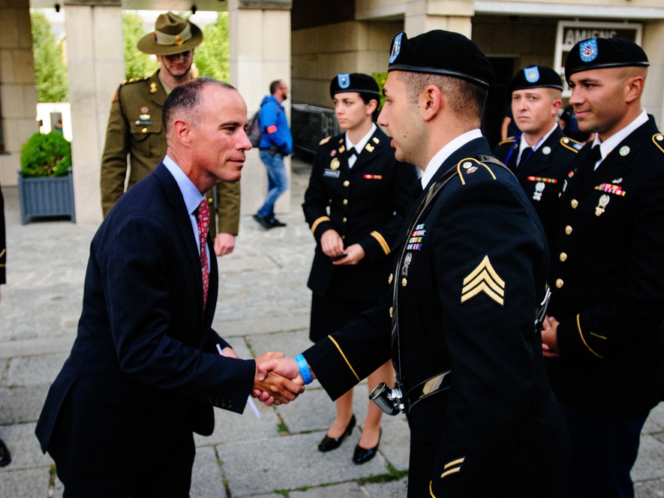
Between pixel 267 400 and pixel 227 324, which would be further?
pixel 227 324

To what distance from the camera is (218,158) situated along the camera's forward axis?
2532 millimetres

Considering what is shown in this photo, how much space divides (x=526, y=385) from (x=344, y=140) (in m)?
2.88

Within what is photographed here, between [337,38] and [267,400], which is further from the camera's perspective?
[337,38]

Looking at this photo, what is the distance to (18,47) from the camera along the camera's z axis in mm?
13227

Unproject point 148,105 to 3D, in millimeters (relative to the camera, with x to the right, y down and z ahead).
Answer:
(-1292, -1010, 4980)

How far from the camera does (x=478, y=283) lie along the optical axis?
1.83 m

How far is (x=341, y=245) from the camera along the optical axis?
4.27 metres

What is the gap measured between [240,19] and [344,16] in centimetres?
520

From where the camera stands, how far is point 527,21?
1575 cm

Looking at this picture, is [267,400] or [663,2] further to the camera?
[663,2]

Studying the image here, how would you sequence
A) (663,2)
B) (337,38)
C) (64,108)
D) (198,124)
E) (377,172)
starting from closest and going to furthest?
(198,124)
(377,172)
(663,2)
(337,38)
(64,108)

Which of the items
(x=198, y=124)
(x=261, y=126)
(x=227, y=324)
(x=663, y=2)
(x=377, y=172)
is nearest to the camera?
(x=198, y=124)

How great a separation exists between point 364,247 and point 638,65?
1822 mm

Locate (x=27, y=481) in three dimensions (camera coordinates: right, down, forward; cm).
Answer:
(-164, 125, 382)

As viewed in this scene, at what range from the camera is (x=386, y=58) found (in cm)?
1518

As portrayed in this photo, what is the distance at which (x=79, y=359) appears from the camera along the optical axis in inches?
96.9

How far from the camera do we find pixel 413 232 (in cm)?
218

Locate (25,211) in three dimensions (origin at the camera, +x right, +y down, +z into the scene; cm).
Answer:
(-441, -53, 1019)

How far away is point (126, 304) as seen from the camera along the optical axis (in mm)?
2213

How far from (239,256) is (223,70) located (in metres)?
20.3

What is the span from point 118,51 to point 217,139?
8525mm

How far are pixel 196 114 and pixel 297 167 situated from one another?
14.4 meters
